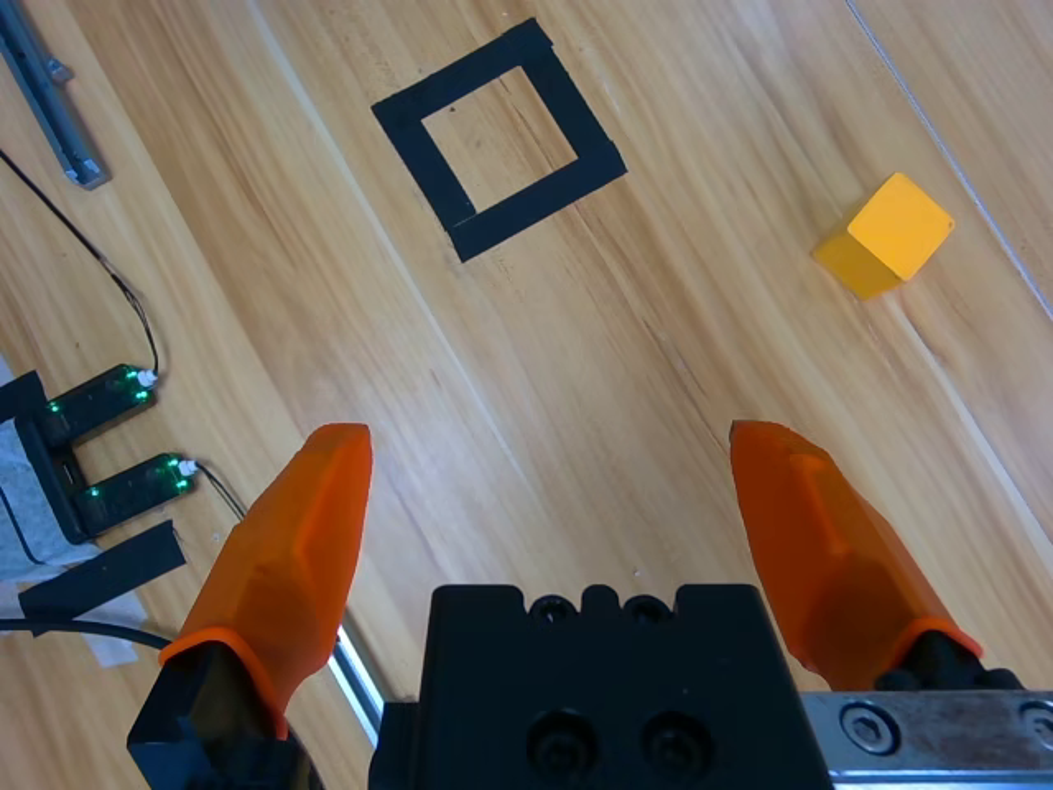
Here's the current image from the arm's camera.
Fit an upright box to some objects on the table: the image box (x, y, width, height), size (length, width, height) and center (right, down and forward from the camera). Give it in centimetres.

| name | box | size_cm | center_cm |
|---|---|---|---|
| yellow cube | [813, 173, 141, 127] | [4.5, 4.0, 4.1] | [17.5, -7.6, 32.4] |

